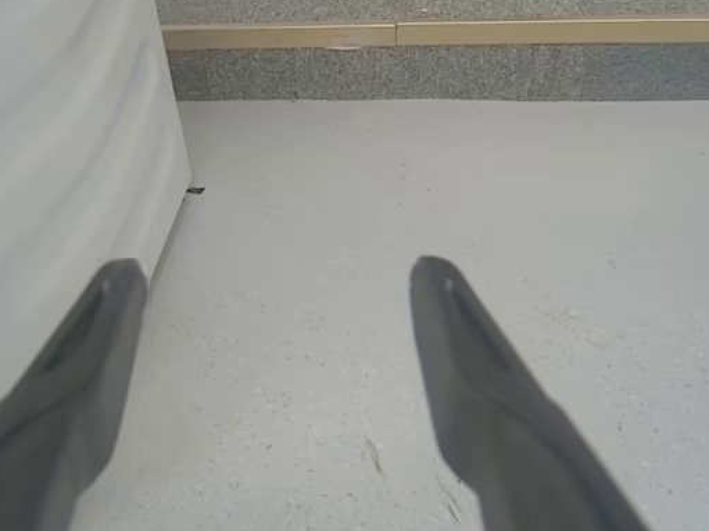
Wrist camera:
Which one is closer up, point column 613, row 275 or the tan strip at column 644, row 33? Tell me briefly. I'd say point column 613, row 275.
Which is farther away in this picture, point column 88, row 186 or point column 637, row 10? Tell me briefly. Point column 637, row 10, I'd say.
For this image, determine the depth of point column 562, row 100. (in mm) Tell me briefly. Depth: 921 mm.
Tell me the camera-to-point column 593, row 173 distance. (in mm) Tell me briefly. It's roughly 818 mm from the lens.
